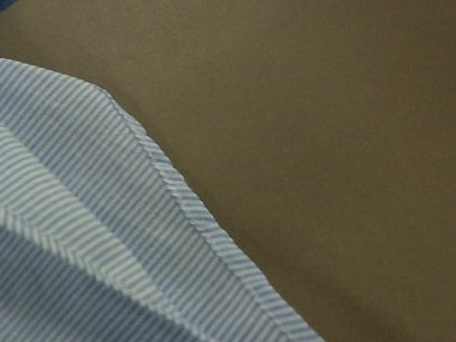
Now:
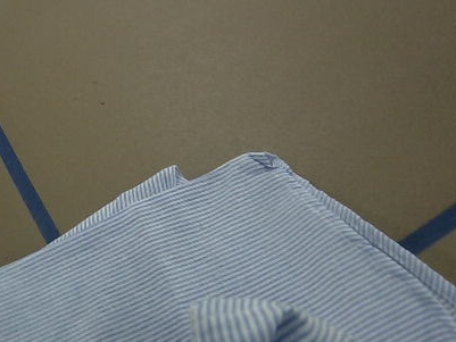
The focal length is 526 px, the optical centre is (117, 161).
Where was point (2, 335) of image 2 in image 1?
out of view
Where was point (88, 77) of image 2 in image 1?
out of view
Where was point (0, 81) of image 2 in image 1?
out of view
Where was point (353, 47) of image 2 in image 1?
out of view
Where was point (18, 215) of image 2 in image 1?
out of view
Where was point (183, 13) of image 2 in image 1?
out of view
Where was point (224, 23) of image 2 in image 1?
out of view
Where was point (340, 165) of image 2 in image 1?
out of view
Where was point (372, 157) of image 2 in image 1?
out of view
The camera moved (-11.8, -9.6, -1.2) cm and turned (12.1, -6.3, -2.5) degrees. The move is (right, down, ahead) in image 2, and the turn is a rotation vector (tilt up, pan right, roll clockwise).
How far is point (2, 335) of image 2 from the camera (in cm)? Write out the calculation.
In image 1: out of view, so can't triangulate
Estimated depth ≈ 28.3 cm
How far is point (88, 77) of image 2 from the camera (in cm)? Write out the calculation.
In image 1: out of view, so can't triangulate
Estimated depth ≈ 37.4 cm
